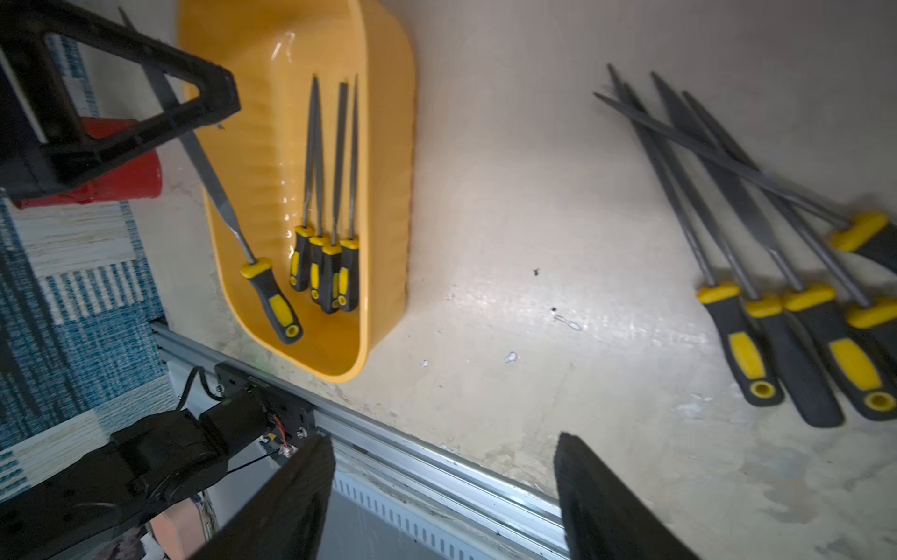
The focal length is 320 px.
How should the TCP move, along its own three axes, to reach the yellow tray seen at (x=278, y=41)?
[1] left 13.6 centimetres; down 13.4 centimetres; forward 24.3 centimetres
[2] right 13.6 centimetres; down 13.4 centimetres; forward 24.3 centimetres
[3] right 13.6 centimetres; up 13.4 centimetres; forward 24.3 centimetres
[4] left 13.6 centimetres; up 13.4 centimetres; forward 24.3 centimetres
4
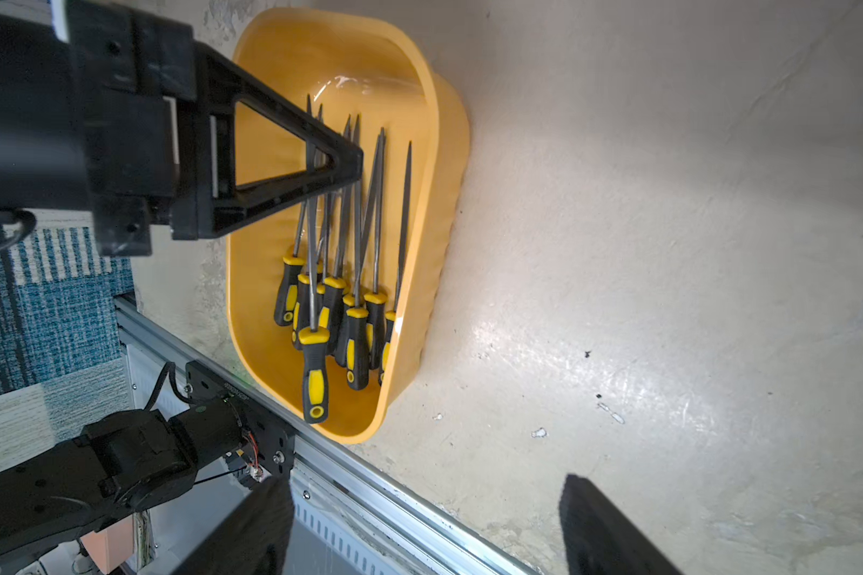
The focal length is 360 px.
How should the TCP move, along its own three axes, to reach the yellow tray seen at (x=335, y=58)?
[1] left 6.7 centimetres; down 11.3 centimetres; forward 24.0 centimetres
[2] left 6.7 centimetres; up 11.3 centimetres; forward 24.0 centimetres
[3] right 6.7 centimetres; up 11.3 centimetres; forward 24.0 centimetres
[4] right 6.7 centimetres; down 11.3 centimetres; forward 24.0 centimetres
2
